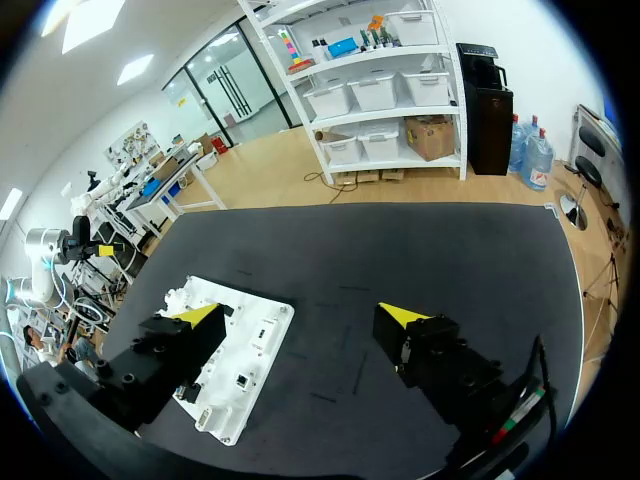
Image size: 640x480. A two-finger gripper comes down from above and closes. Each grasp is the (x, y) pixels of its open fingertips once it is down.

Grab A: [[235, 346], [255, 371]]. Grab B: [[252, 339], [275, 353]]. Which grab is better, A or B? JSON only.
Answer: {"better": "B", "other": "misses"}

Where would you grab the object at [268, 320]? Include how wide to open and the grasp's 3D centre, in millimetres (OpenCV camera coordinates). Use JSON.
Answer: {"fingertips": [[249, 334], [286, 347]], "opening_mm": 68, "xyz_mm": [-60, 151, 270]}

